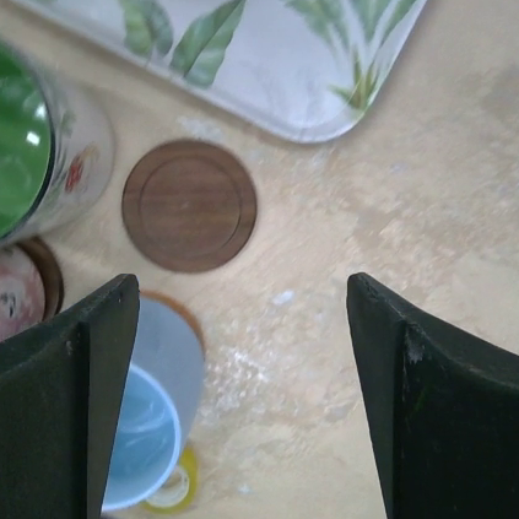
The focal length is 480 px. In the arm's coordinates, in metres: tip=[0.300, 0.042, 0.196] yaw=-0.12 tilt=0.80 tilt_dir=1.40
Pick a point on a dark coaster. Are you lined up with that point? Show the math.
Dark coaster: pixel (190, 199)
Spot straight below the gripper: (233, 228)
Gap right in the picture ≈ -0.029 m
Gap up in the picture ≈ 0.020 m
Picture right, in the arm's axes = (cos(yaw), sin(yaw)) = (cos(-0.12), sin(-0.12)) = (0.993, -0.120)
Picture up, in the arm's axes = (-sin(yaw), cos(yaw)) = (0.120, 0.993)
Move = gap right × picture right + gap up × picture up = -0.029 × (0.993, -0.120) + 0.020 × (0.120, 0.993) = (-0.026, 0.023) m
New position = tip + move = (0.300, 0.042) + (-0.026, 0.023) = (0.274, 0.065) m
Length of the move = √((-0.026)² + 0.023²) = 0.035 m
Lined up (within 0.02 m)? 0.035 ≥ 0.02, so no
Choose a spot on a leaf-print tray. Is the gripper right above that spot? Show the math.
Leaf-print tray: pixel (282, 25)
Spot straight below the gripper: (233, 228)
Gap right in the picture ≈ 0.033 m
Gap up in the picture ≈ 0.133 m
Picture right, in the arm's axes = (cos(yaw), sin(yaw)) = (cos(-0.12), sin(-0.12)) = (0.993, -0.120)
Picture up, in the arm's axes = (-sin(yaw), cos(yaw)) = (0.120, 0.993)
Move = gap right × picture right + gap up × picture up = 0.033 × (0.993, -0.120) + 0.133 × (0.120, 0.993) = (0.049, 0.128) m
New position = tip + move = (0.300, 0.042) + (0.049, 0.128) = (0.349, 0.170) m
Length of the move = √(0.049² + 0.128²) = 0.137 m
Lined up (within 0.02 m)? 0.137 ≥ 0.02, so no
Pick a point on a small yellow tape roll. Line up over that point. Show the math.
Small yellow tape roll: pixel (173, 497)
Spot straight below the gripper: (233, 228)
Gap right in the picture ≈ -0.044 m
Gap up in the picture ≈ -0.192 m
Picture right, in the arm's axes = (cos(yaw), sin(yaw)) = (cos(-0.12), sin(-0.12)) = (0.993, -0.120)
Picture up, in the arm's axes = (-sin(yaw), cos(yaw)) = (0.120, 0.993)
Move = gap right × picture right + gap up × picture up = -0.044 × (0.993, -0.120) + (-0.192) × (0.120, 0.993) = (-0.067, -0.185) m
New position = tip + move = (0.300, 0.042) + (-0.067, -0.185) = (0.233, -0.143) m
Length of the move = √((-0.067)² + (-0.185)²) = 0.197 m
Lined up before the move (within 0.02 m)? 0.197 ≥ 0.02, so no
